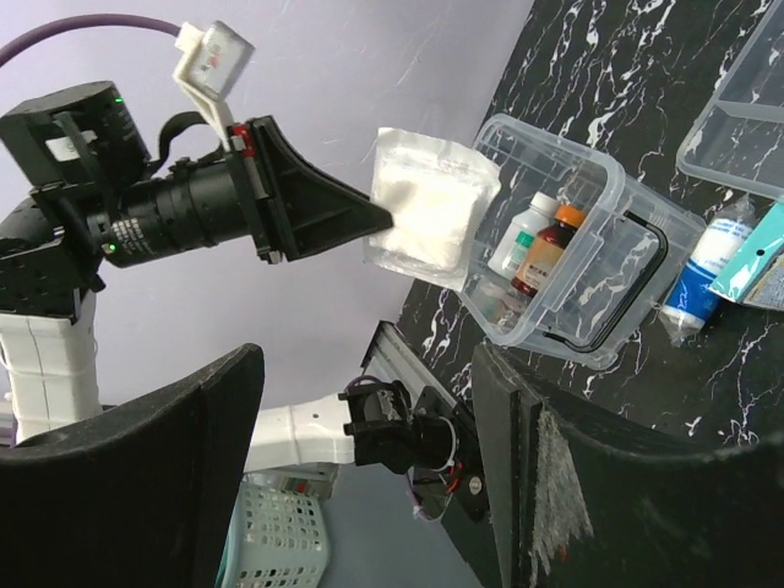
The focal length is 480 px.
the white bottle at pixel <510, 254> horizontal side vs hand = right
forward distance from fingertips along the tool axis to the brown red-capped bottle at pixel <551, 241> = 268 mm
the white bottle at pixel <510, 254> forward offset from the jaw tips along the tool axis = 294 mm
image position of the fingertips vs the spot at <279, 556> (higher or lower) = higher
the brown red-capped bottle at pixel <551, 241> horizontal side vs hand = right
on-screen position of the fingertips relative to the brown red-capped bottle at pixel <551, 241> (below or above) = below
